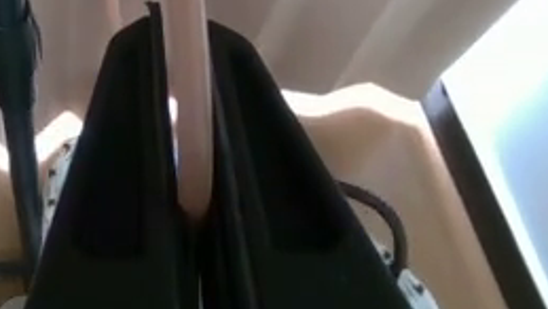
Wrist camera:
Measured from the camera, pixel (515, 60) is 115 centimetres away.
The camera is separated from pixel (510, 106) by 119 centimetres.
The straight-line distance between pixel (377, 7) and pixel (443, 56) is 16 centimetres.
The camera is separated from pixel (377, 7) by 113 centimetres.
